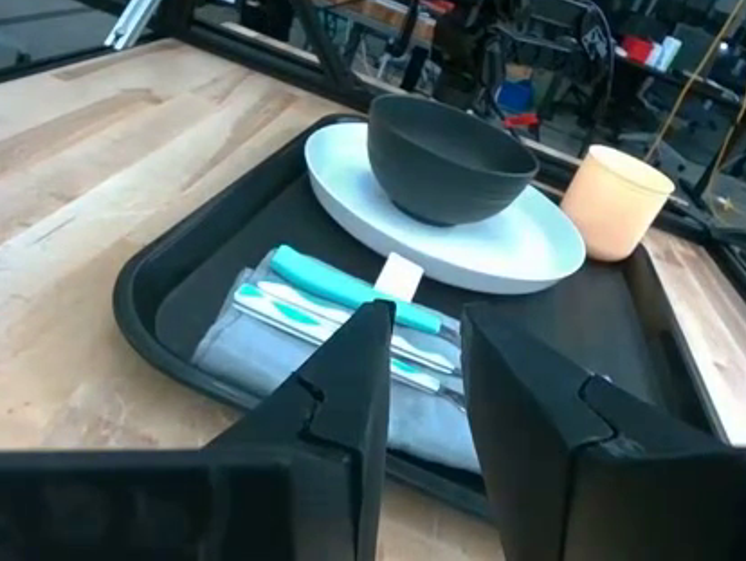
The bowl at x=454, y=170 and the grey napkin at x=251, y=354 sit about 212mm from each other.
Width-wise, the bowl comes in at 126mm.
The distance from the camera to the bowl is 430mm.
